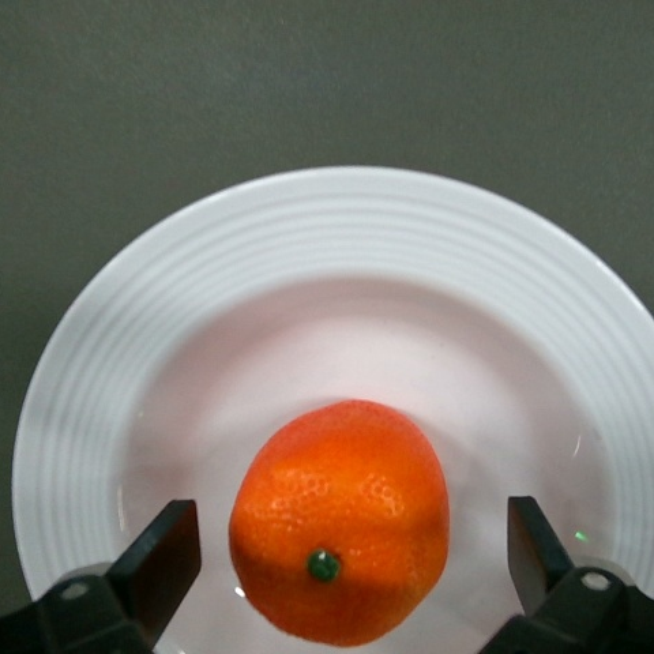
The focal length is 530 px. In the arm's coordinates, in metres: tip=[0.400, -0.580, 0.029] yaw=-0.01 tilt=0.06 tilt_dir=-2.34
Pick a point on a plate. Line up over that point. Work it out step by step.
Plate: pixel (297, 292)
Spot straight below the gripper: (355, 532)
Error right in the picture ≈ -0.017 m
Error up in the picture ≈ 0.075 m
Picture right, in the arm's axes = (cos(yaw), sin(yaw)) = (cos(-0.01), sin(-0.01)) = (1.000, -0.010)
Picture up, in the arm's axes = (-sin(yaw), cos(yaw)) = (0.010, 1.000)
Move = error right * picture right + error up * picture up = -0.017 * (1.000, -0.010) + 0.075 * (0.010, 1.000) = (-0.016, 0.075) m
Goal = tip + move = (0.400, -0.580) + (-0.016, 0.075) = (0.384, -0.505) m
Distance to move = sqrt((-0.016)^2 + 0.075^2) = 0.077 m
Already lined up (within 0.02 m)? 0.077 >= 0.02, so no
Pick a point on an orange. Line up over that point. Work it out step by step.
Orange: pixel (339, 517)
Spot straight below the gripper: (355, 532)
Error right in the picture ≈ 0.000 m
Error up in the picture ≈ 0.020 m
Picture right, in the arm's axes = (cos(yaw), sin(yaw)) = (cos(-0.01), sin(-0.01)) = (1.000, -0.010)
Picture up, in the arm's axes = (-sin(yaw), cos(yaw)) = (0.010, 1.000)
Move = error right * picture right + error up * picture up = 0.000 * (1.000, -0.010) + 0.020 * (0.010, 1.000) = (0.000, 0.020) m
Goal = tip + move = (0.400, -0.580) + (0.000, 0.020) = (0.400, -0.560) m
Distance to move = sqrt(0.000^2 + 0.020^2) = 0.02000 m
Already lined up (within 0.02 m)? 0.02000 >= 0.02, so no
